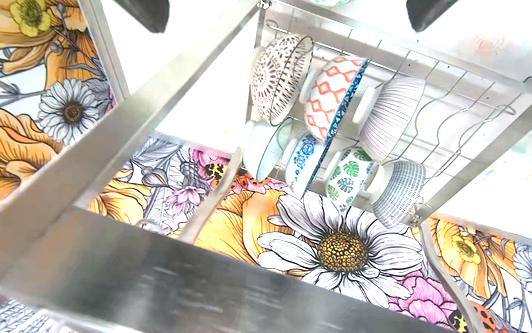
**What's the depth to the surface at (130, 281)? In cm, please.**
Around 9.3 cm.

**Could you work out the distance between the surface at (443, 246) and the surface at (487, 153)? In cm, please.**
Around 26.3 cm.

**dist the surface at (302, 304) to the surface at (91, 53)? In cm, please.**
Around 62.9 cm.

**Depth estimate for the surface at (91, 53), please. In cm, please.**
Around 52.9 cm.

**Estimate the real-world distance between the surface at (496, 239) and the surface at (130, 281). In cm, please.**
Around 74.7 cm.

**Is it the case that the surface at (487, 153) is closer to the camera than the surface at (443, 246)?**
Yep.

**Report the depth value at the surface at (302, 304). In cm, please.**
Around 9.2 cm.

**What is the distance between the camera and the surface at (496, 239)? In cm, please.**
Around 53.3 cm.

